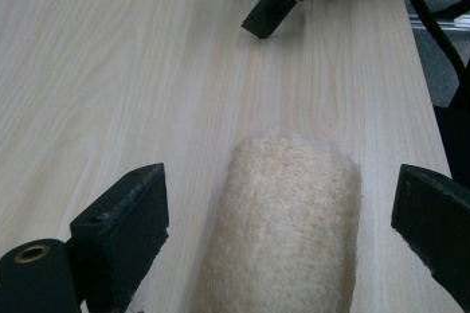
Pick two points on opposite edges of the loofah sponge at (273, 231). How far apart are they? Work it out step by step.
True size ~ 5.6 cm
Edge pixels: (214, 227), (355, 238)
Size in pixels = sqrt((355 - 214)**2 + (238 - 227)**2) = 141 px
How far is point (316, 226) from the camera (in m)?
0.107
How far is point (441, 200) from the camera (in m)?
0.076
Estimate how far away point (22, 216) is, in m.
0.171
